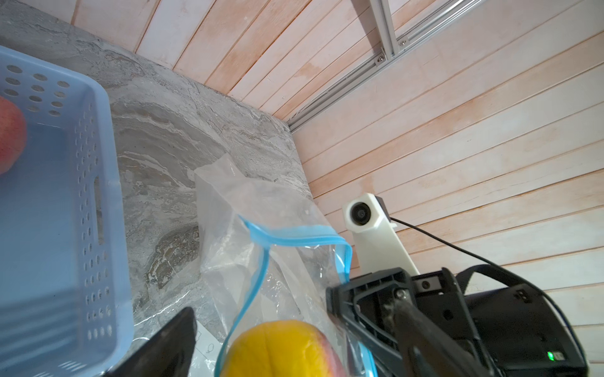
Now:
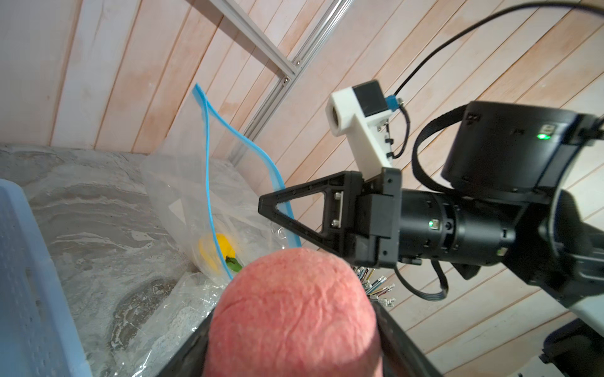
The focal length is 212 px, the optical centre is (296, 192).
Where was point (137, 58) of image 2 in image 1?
out of view
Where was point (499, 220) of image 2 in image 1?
moved
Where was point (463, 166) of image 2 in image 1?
moved
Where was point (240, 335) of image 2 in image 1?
moved
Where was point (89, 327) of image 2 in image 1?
[133, 252]
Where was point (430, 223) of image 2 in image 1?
moved
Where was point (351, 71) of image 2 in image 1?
[462, 74]
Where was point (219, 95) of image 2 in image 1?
[306, 53]
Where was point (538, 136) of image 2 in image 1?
moved
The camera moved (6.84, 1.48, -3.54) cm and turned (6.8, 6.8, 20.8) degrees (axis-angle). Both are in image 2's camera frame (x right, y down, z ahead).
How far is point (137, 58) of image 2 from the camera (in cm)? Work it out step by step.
Same point in image 1: out of view, so can't triangulate
Estimated depth: about 38.2 cm
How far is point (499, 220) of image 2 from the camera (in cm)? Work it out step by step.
Same point in image 1: it moved, so can't triangulate
Estimated depth: about 15.9 cm
